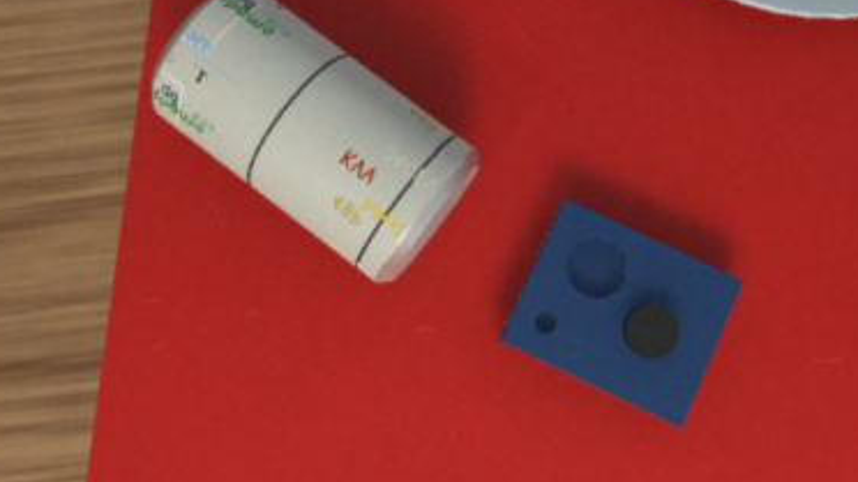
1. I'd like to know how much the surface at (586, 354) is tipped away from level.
About 0°
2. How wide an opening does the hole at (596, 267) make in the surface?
About 1 inch
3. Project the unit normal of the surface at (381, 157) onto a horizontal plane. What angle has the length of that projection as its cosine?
About 81°
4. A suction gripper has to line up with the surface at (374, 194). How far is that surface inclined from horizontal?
About 13°
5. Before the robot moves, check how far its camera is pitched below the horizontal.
About 86°
